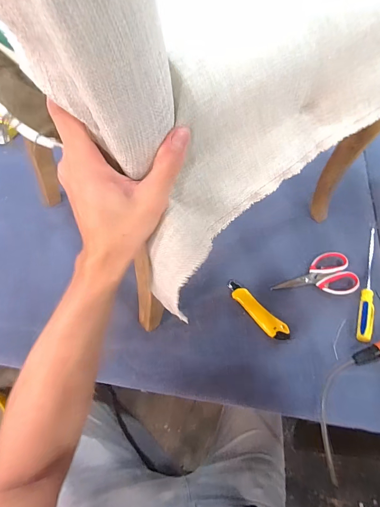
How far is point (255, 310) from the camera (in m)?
0.62
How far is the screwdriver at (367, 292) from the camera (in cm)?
68.7
